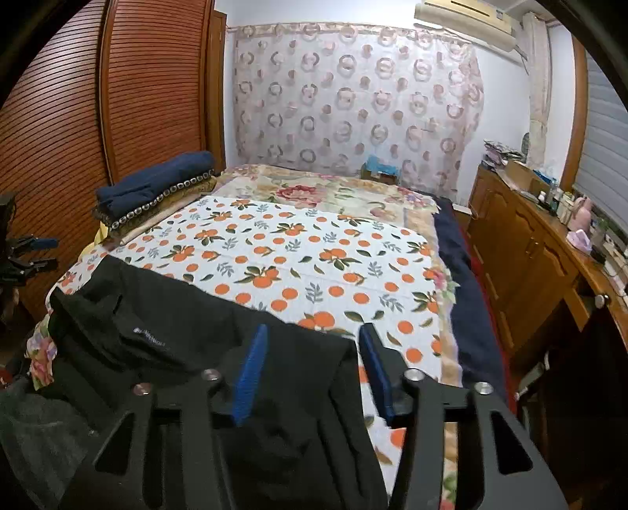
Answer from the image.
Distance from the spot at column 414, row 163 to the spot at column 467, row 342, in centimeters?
174.7 centimeters
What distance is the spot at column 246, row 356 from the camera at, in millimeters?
90 millimeters
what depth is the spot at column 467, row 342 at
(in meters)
0.518 meters
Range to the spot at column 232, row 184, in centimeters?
122.4 centimeters
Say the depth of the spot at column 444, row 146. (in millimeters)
1641 millimeters
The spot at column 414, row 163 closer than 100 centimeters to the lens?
nope
